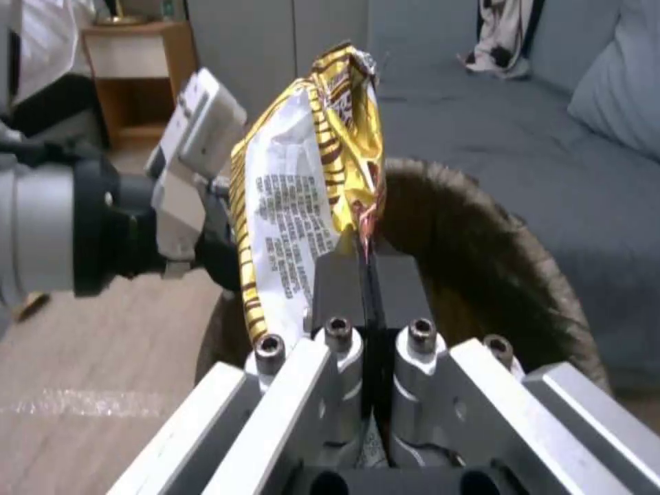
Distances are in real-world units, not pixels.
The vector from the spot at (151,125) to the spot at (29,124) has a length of 23.2 inches.
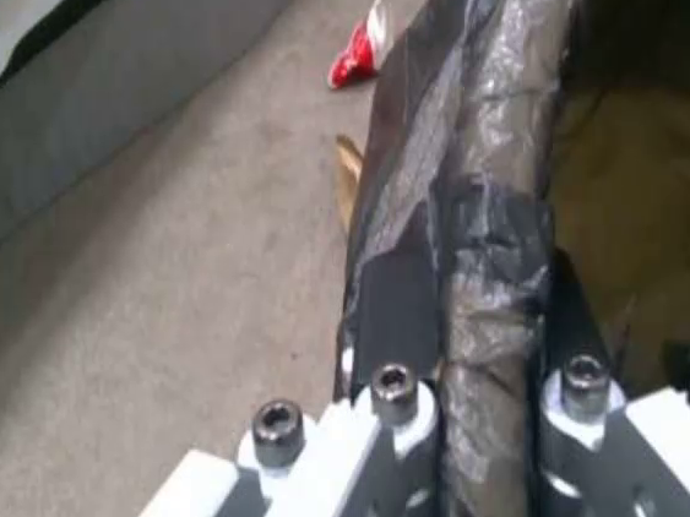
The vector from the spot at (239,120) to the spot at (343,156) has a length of 8.9 inches.
